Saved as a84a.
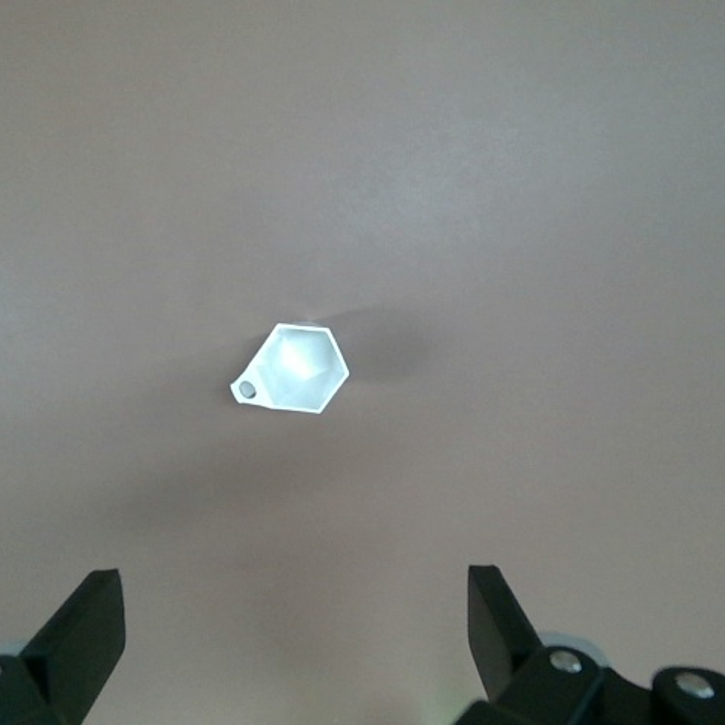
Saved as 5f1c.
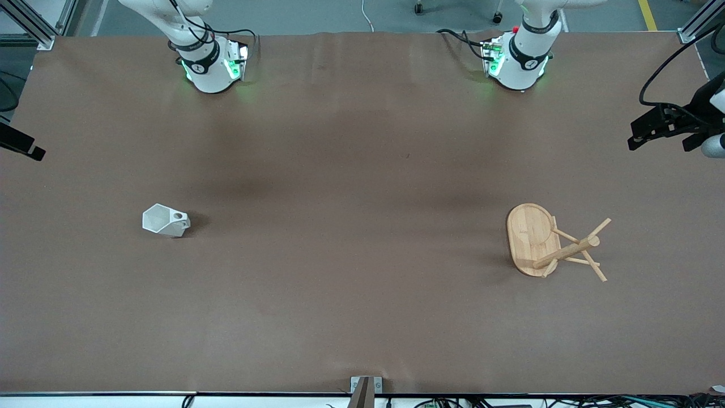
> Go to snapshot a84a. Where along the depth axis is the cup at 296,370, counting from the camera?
about 602 mm
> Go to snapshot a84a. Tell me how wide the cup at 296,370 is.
about 101 mm
